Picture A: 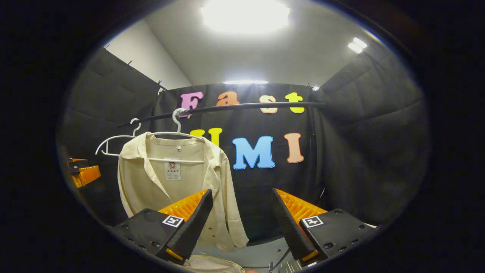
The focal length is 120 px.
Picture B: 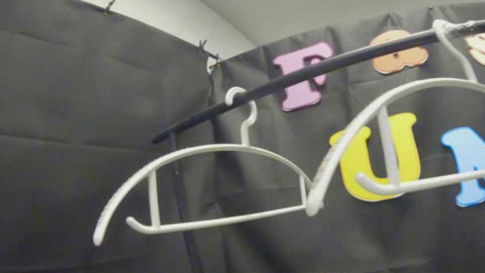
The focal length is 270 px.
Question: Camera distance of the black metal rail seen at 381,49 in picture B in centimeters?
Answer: 26.0 centimetres.

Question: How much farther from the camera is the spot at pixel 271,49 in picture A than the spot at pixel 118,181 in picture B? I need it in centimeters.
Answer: 83.6 centimetres.

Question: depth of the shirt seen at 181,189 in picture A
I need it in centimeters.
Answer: 34.4 centimetres.

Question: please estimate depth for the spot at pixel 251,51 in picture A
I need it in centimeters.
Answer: 168.5 centimetres.

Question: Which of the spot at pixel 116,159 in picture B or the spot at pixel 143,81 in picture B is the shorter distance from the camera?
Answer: The spot at pixel 116,159 in picture B.

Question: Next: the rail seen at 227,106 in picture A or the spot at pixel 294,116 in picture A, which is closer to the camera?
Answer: The rail seen at 227,106 in picture A.

